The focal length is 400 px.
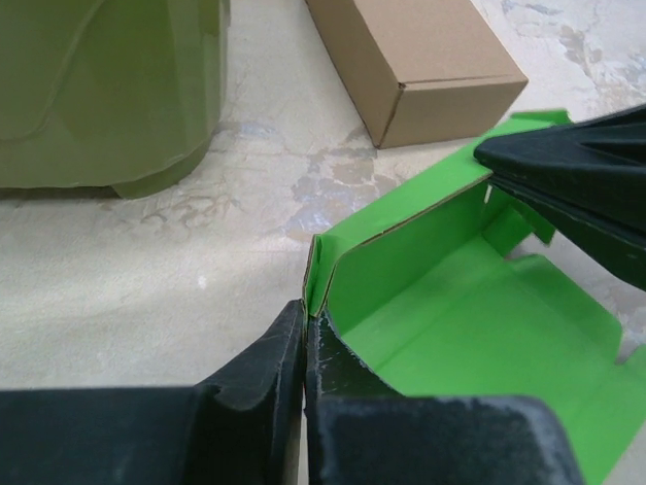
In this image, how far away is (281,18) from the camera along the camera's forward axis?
32.3 cm

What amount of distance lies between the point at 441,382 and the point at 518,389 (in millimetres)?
42

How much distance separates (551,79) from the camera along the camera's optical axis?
34.3cm

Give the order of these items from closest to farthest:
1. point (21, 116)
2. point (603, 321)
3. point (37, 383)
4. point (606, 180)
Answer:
point (606, 180) → point (21, 116) → point (37, 383) → point (603, 321)

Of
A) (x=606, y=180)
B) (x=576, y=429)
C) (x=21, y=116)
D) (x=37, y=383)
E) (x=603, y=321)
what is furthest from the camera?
(x=603, y=321)

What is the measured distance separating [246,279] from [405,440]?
187mm

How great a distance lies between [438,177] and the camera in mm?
161

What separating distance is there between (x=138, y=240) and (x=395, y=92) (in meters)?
0.164

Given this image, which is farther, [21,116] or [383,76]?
[383,76]

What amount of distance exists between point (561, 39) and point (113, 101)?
15.97 inches

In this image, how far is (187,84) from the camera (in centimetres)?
17.2

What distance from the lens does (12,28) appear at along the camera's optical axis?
0.120m

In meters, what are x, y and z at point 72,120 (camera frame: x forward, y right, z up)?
(0.155, -0.096, 0.047)

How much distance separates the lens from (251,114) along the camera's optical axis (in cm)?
26.8

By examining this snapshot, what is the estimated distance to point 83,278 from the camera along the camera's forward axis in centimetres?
19.8

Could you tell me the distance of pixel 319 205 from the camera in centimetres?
24.1

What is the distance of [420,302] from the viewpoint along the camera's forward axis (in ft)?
0.719

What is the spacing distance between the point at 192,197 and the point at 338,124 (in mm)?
111

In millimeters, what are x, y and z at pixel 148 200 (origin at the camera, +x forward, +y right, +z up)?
(225, -97, 23)

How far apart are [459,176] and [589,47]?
33.9 cm

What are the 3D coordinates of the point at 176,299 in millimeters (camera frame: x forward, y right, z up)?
(201, -73, -28)

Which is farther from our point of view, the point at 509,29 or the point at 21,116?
the point at 509,29

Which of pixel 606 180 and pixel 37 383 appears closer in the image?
pixel 606 180
